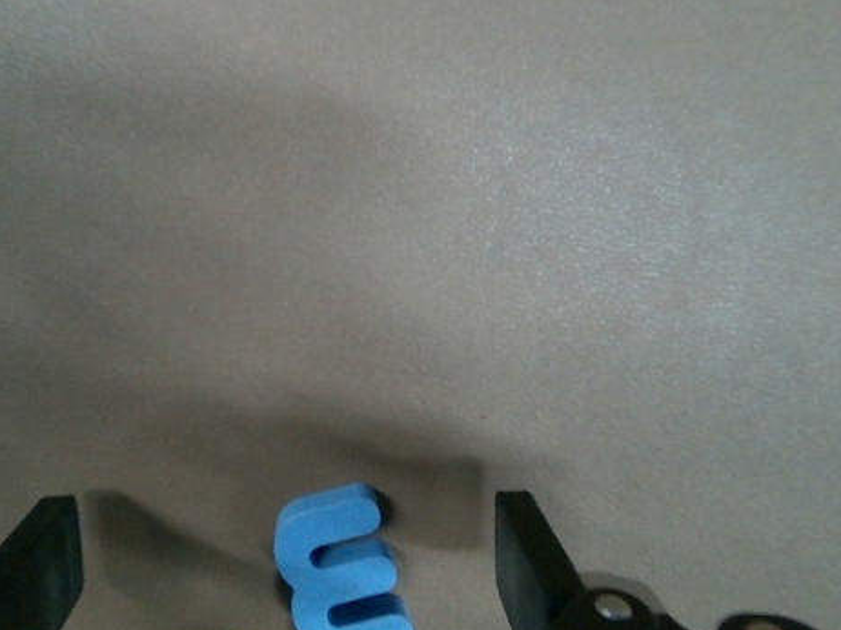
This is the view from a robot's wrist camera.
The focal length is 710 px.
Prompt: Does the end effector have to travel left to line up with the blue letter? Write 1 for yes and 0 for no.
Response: 0

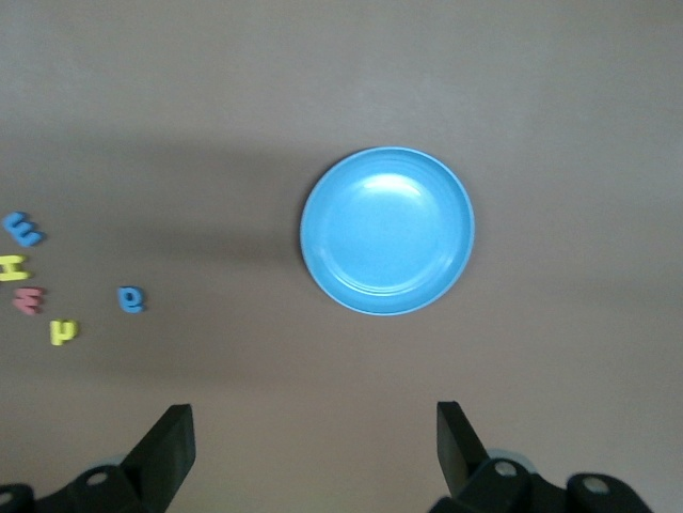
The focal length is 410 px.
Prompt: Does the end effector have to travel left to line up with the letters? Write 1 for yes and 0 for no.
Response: 1

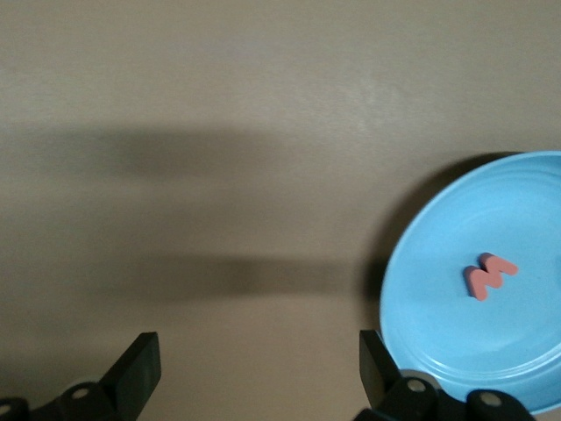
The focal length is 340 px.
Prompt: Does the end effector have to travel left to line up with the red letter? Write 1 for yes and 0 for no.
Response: 0

